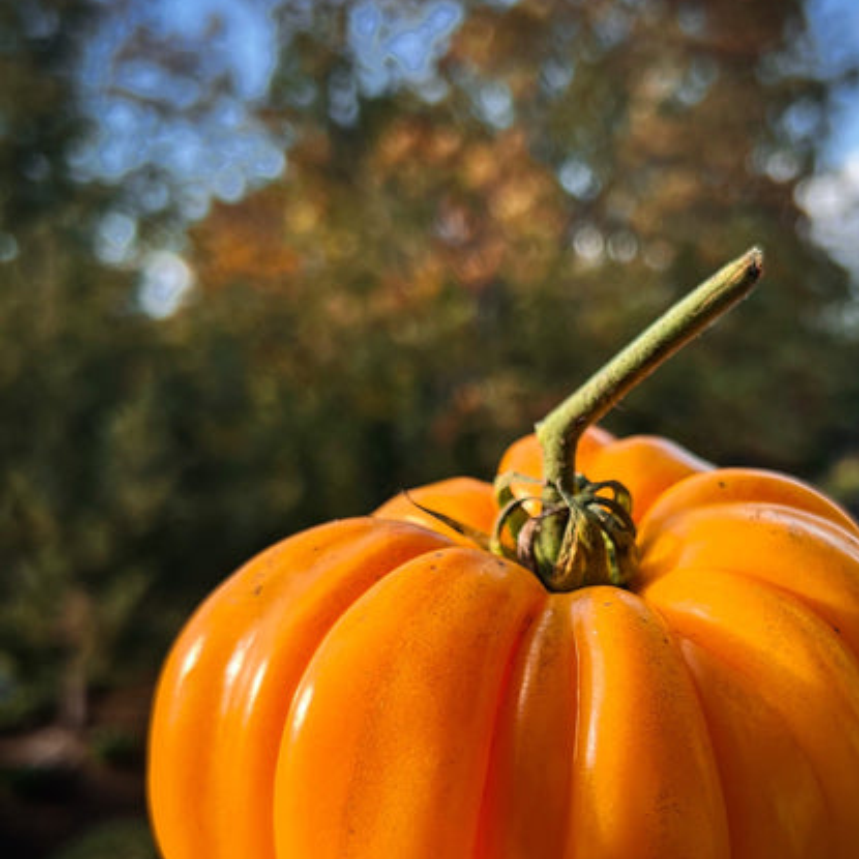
Prompt: Set the gripper width for the tomato stem at (638,365): how wide is it in mm?
Response: 4

Prompt: Give an estimate of the distance between the orange tomato at (559,754) and the tomato stem at (638,365). Use mm.
Response: 43

